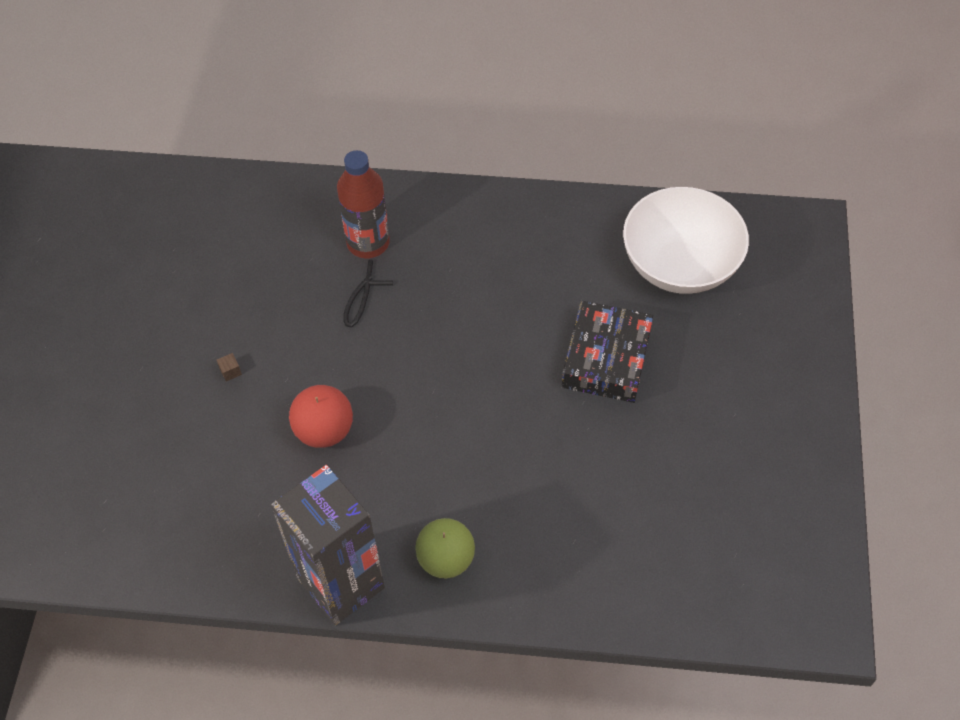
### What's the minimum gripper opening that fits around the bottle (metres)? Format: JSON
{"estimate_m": 0.06}

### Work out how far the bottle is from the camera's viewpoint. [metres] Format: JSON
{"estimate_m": 1.62}

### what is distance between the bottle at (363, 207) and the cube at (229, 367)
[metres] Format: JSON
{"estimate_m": 0.26}

